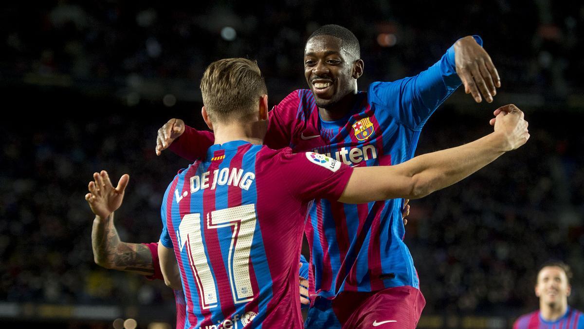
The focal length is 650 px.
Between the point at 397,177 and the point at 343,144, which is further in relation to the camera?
the point at 343,144

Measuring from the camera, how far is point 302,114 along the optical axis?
14.5ft

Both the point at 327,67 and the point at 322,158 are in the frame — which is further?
the point at 327,67

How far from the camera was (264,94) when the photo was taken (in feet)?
11.1

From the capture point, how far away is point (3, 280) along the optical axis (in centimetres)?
1470

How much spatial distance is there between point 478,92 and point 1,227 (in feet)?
47.9

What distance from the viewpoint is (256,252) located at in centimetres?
309

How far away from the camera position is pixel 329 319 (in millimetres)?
4094

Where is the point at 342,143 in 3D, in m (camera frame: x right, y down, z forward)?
(0.33, -0.14, 4.16)

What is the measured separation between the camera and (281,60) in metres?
21.3

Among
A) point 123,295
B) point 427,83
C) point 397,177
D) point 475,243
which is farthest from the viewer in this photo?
point 475,243

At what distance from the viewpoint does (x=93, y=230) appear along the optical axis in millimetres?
4293

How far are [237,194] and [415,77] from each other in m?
1.49

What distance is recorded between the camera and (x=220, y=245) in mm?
3125

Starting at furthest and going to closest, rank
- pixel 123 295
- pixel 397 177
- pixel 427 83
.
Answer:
pixel 123 295 → pixel 427 83 → pixel 397 177

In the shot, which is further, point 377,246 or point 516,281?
point 516,281

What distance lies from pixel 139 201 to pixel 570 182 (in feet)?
49.5

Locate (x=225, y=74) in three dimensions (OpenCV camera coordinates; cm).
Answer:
(-34, -45, 328)

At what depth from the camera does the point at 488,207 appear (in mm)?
20203

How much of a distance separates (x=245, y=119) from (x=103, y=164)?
52.9 feet

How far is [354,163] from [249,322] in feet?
4.65

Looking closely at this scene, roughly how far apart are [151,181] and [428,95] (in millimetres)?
15370

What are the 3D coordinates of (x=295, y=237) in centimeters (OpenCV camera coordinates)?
(2, 36, 322)
